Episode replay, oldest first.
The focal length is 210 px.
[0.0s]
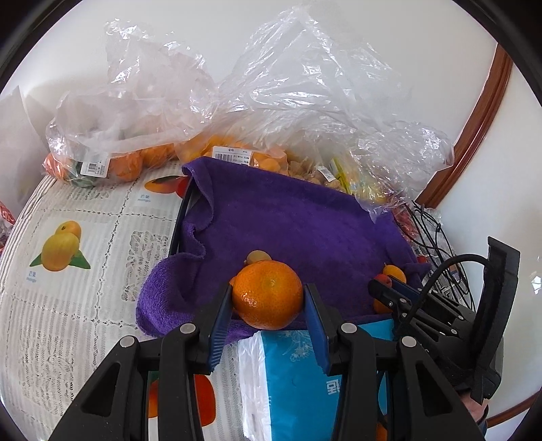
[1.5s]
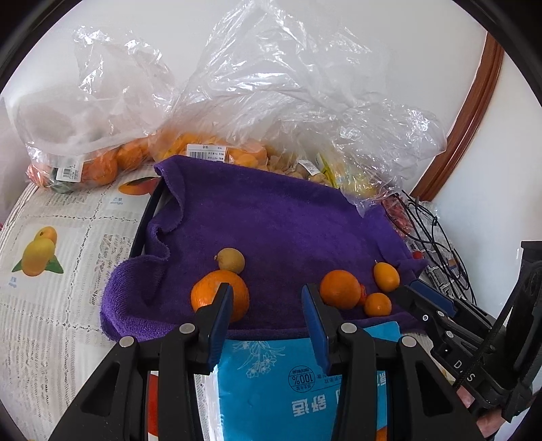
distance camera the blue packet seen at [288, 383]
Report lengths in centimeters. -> 9.0 cm.
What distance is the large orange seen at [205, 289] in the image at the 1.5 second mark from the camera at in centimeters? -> 13.3 cm.
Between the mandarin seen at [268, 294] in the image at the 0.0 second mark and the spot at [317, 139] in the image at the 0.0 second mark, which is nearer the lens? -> The mandarin seen at [268, 294] in the image at the 0.0 second mark.
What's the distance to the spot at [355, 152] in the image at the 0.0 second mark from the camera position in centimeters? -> 25.7 cm.
